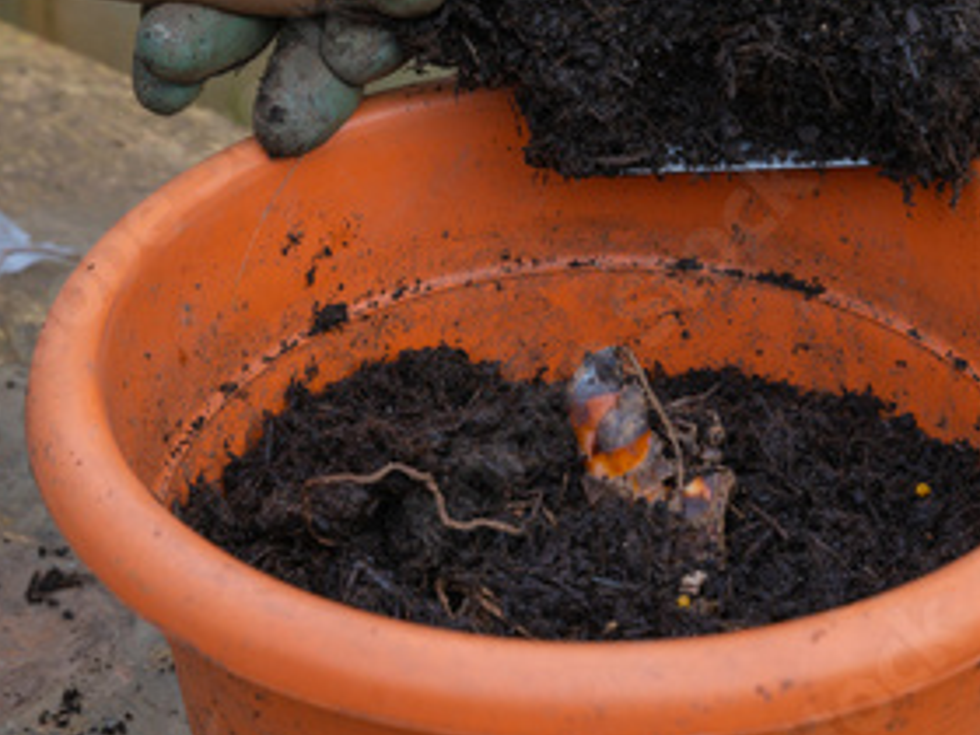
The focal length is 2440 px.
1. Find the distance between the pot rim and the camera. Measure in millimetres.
544mm
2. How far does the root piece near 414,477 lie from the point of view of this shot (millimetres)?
669mm
